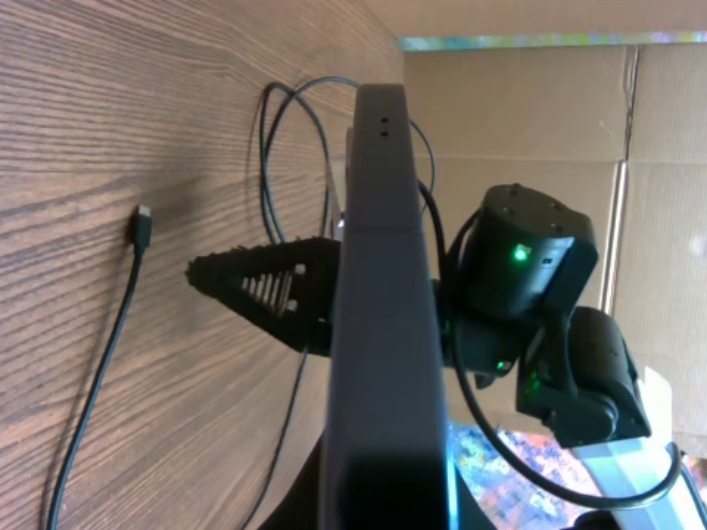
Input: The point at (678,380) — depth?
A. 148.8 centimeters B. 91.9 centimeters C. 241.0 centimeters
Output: B
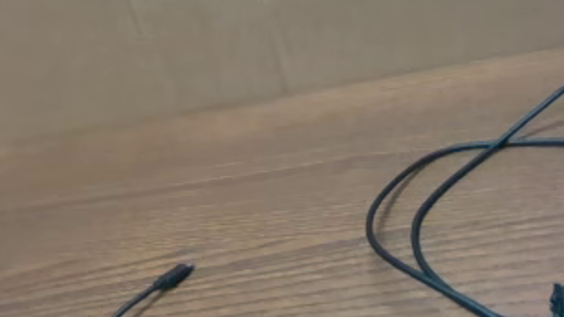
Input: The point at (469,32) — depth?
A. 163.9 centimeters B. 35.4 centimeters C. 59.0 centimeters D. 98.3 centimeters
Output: C
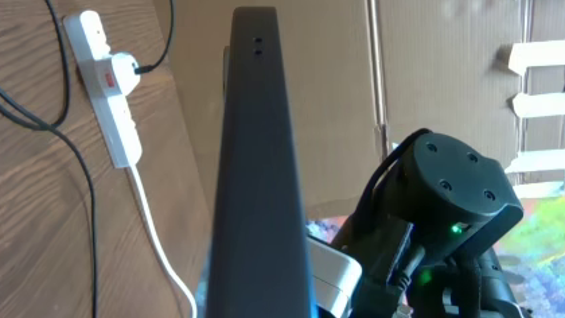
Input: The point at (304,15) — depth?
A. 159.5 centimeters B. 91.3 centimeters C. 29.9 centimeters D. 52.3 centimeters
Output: B
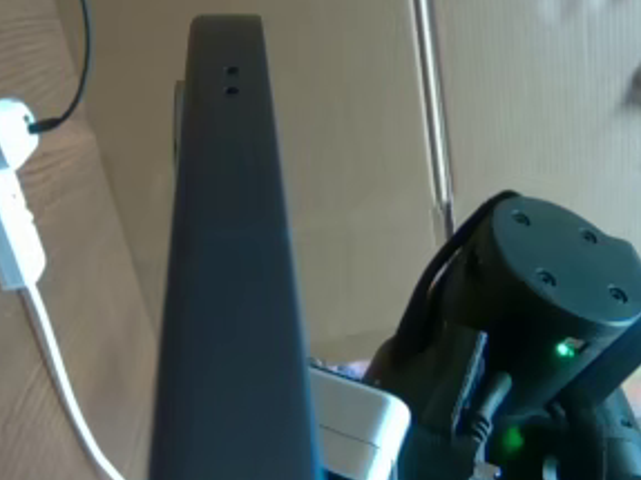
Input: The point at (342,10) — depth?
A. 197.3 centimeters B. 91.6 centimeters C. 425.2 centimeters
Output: B
